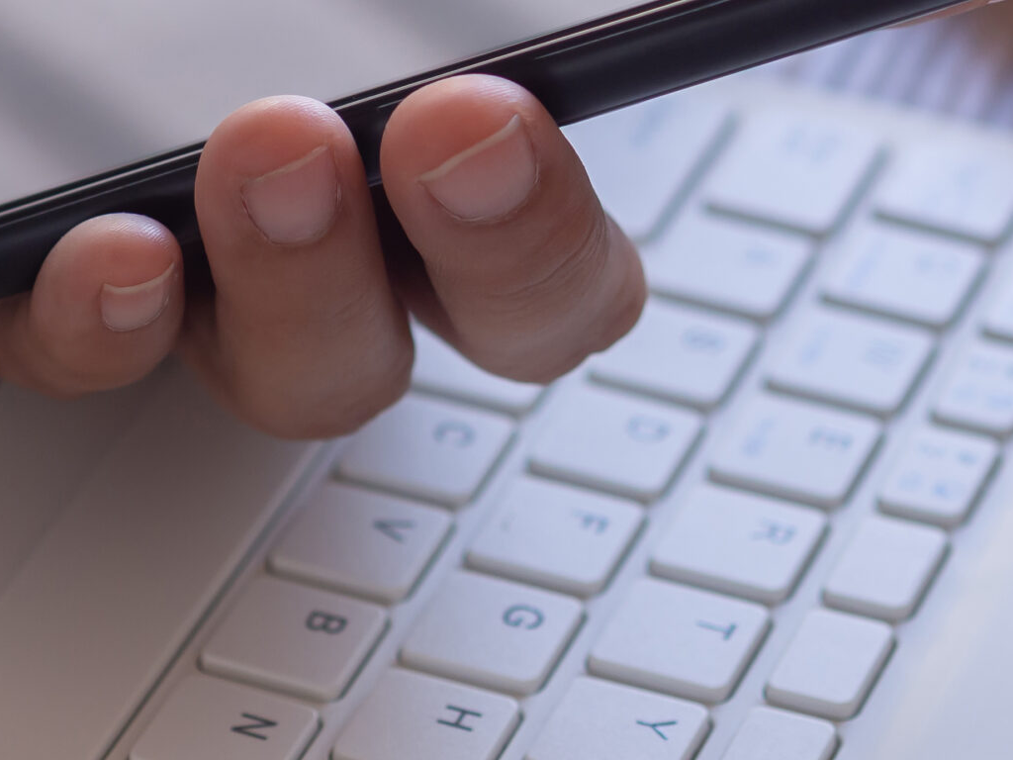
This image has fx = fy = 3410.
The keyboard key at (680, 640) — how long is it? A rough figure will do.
15 millimeters

